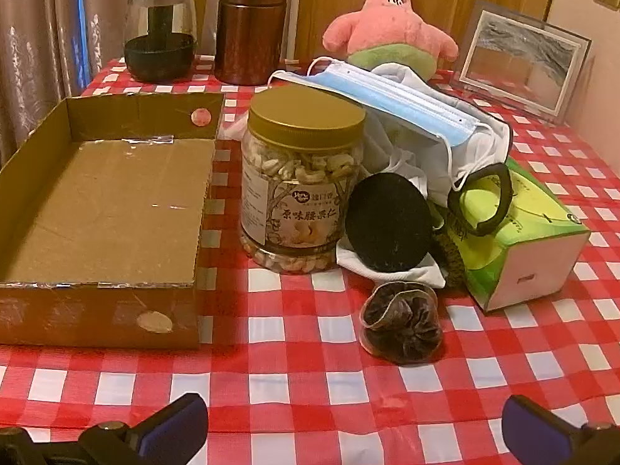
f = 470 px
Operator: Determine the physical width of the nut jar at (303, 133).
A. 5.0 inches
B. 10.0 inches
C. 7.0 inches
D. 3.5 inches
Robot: D.
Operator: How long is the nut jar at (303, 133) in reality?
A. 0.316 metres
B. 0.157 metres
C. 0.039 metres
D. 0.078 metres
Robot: B.
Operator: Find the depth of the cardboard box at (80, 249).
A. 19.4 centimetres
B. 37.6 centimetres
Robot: B.
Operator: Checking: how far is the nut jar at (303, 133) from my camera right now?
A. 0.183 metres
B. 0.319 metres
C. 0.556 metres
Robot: B.
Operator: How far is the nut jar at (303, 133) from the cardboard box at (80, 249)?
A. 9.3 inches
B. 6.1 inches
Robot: A.
